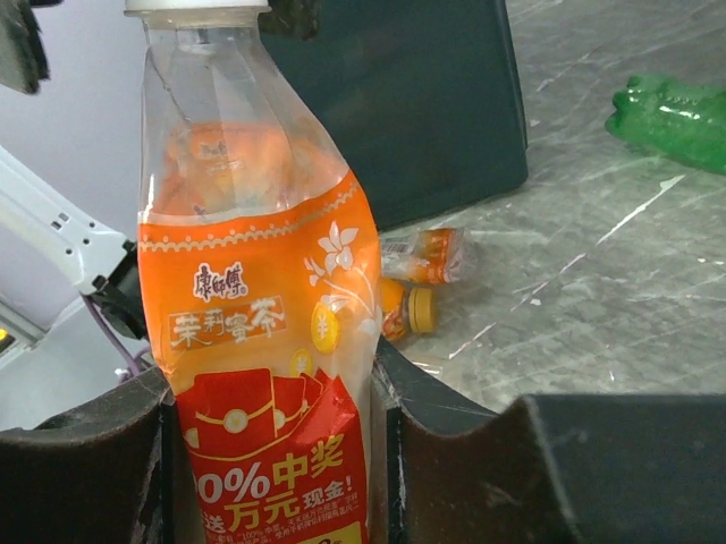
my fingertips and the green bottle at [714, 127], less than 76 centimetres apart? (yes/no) yes
